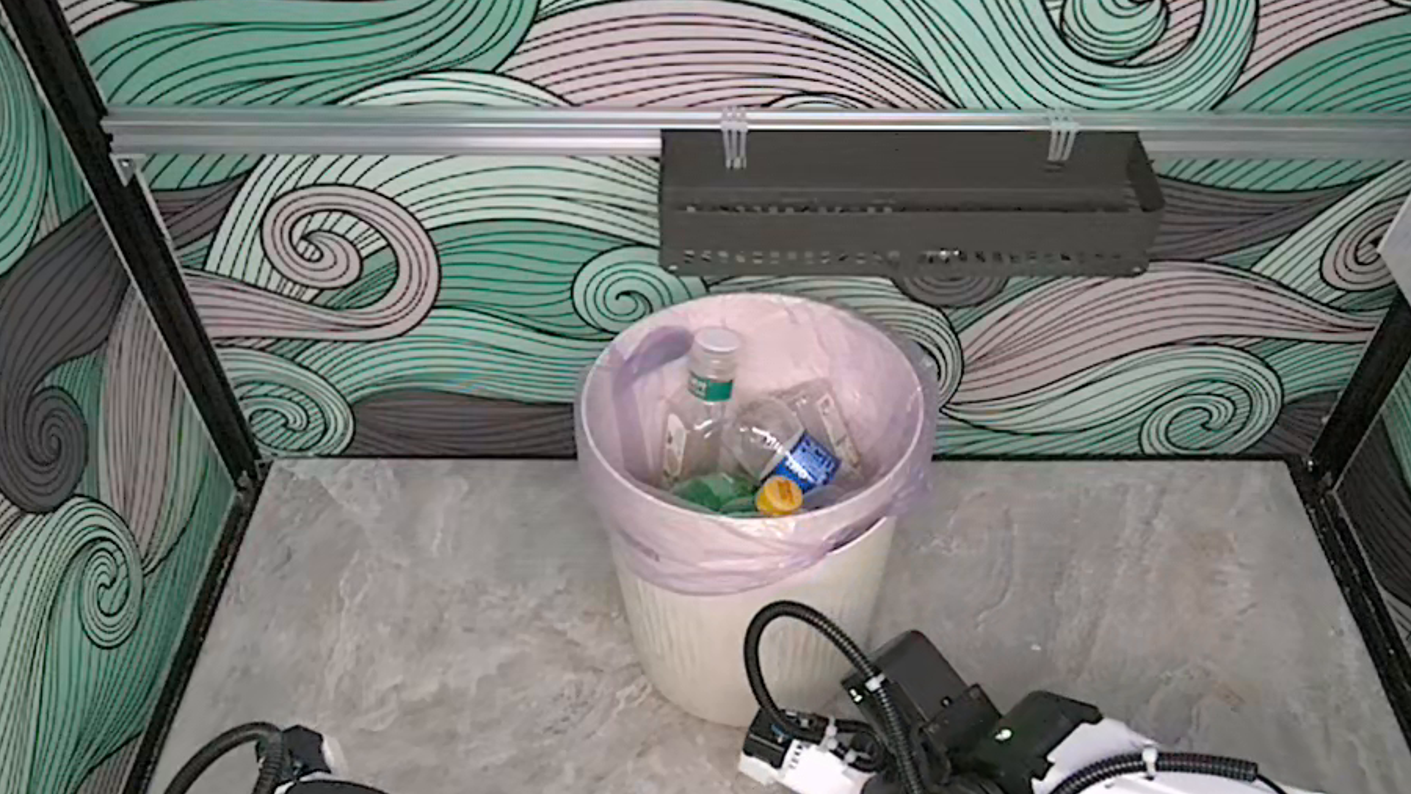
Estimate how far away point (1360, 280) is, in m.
1.10
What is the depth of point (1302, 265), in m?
1.09
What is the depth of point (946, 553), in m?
1.16
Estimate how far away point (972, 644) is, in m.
1.07
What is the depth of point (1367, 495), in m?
1.21
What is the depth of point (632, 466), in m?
0.99
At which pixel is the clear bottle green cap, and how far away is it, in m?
(706, 444), 0.971 m
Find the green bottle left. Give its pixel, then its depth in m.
(723, 493), 0.921 m
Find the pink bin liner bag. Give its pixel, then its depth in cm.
(640, 367), 94.1 cm
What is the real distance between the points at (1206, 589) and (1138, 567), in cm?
6.6
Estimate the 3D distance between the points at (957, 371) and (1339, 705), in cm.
48.7
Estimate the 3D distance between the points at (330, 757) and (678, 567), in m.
0.28
